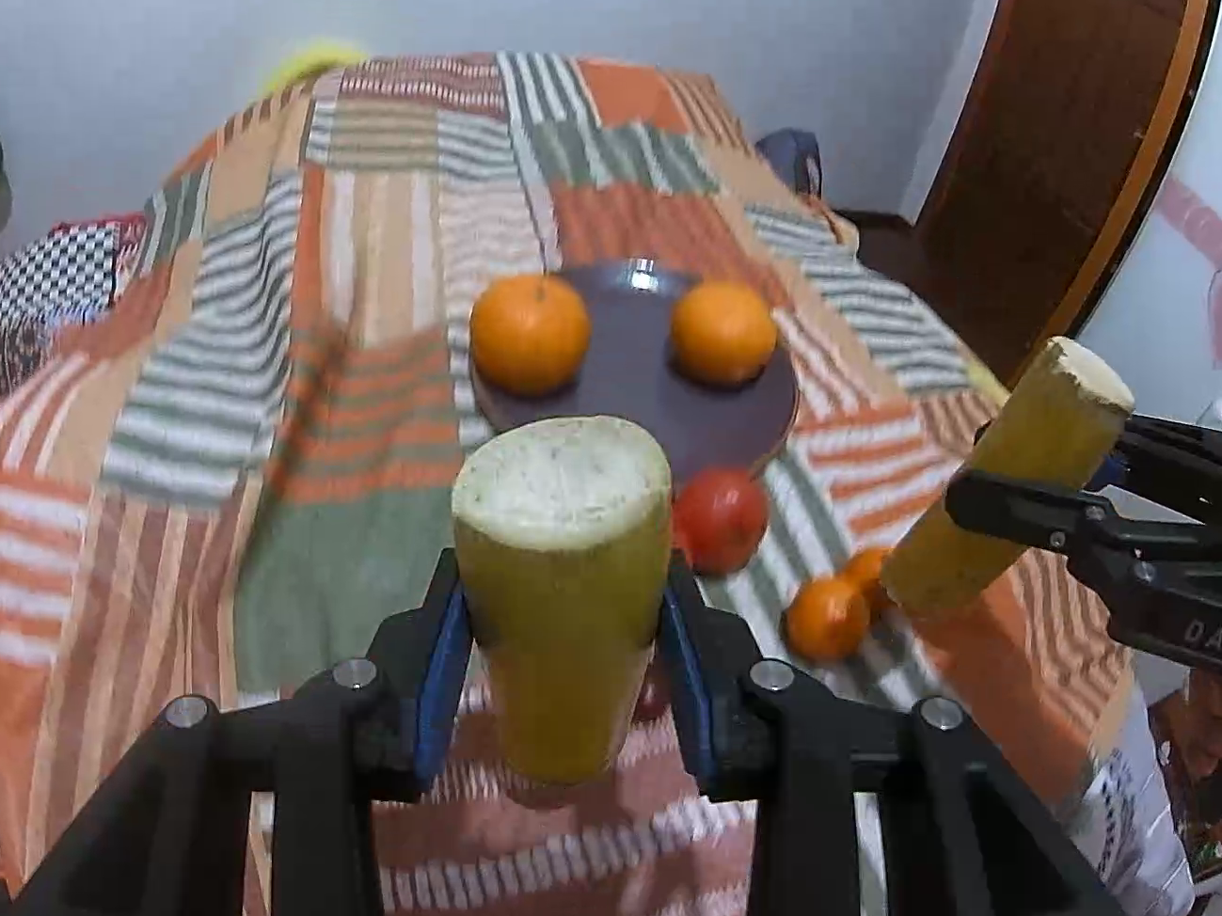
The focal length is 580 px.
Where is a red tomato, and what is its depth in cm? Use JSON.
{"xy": [721, 517], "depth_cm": 23.3}
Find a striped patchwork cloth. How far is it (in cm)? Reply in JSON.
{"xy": [341, 337], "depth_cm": 32.2}
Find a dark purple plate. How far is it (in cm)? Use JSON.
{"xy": [642, 395], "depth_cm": 33.3}
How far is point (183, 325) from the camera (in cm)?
34.2
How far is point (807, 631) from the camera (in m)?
0.216
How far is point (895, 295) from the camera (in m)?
0.466
